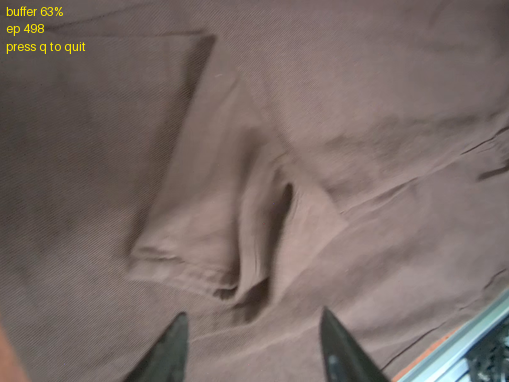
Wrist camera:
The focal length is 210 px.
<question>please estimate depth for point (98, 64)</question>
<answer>152 millimeters</answer>
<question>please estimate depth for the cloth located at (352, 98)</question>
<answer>209 millimeters</answer>
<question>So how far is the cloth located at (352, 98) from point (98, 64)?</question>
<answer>210 millimeters</answer>
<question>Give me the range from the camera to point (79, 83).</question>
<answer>150 millimeters</answer>
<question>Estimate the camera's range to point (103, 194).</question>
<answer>159 millimeters</answer>
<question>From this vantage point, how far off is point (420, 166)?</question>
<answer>240 millimeters</answer>
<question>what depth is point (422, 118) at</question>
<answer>235 millimeters</answer>
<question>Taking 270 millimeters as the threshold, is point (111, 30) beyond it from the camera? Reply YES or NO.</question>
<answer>NO</answer>
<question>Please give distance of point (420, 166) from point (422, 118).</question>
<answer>48 millimeters</answer>
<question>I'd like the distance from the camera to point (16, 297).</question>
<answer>149 millimeters</answer>
